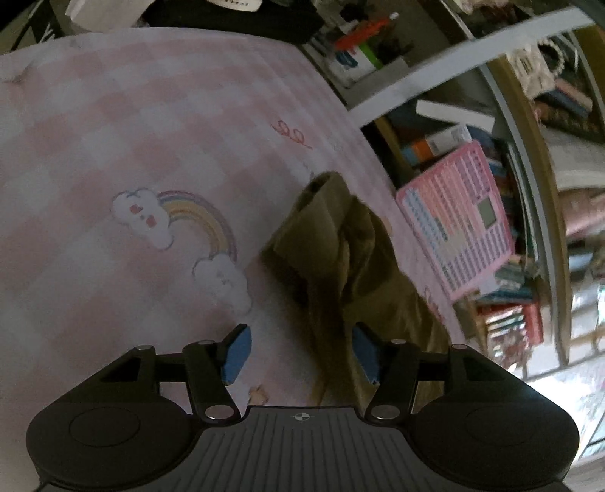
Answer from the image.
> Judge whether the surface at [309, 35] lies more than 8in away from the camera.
Yes.
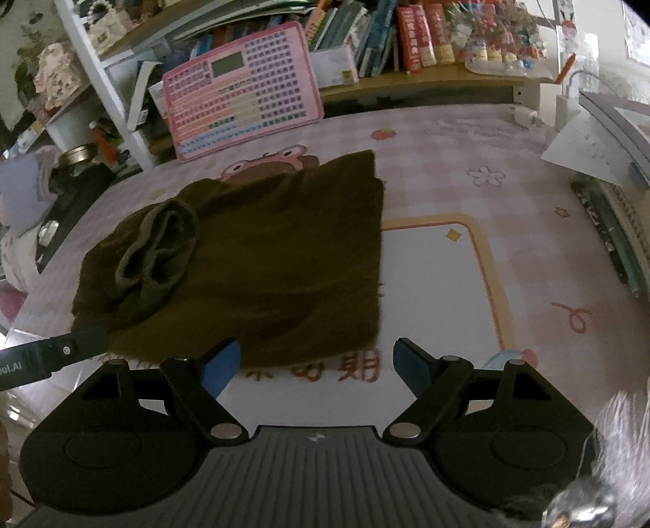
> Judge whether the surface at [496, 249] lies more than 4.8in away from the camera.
Yes.
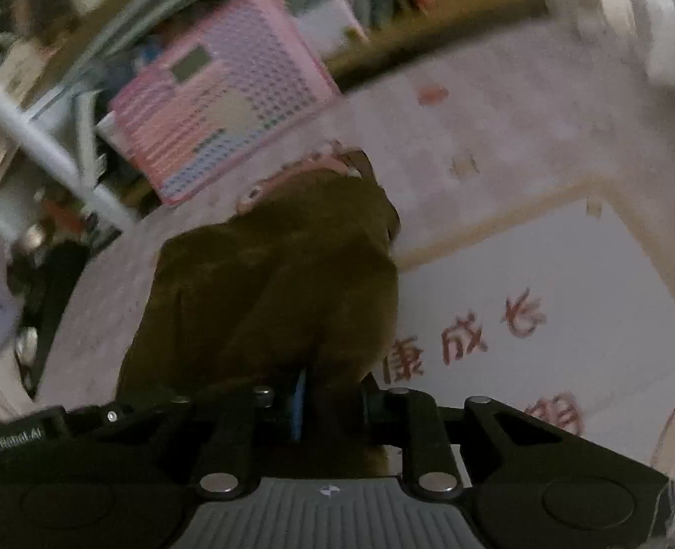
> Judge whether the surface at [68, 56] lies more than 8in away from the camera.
Yes.
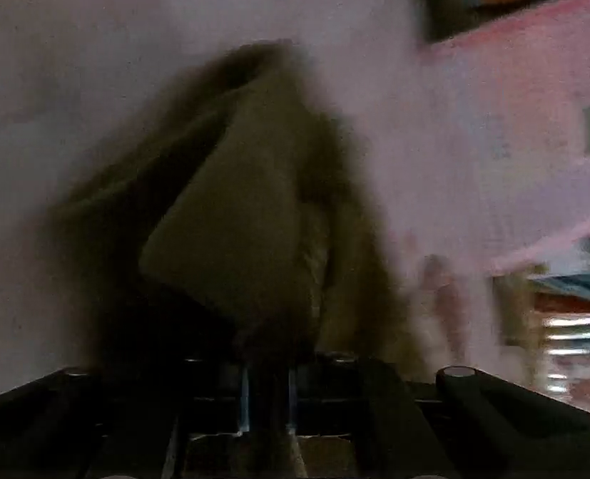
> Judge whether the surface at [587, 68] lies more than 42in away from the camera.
No.
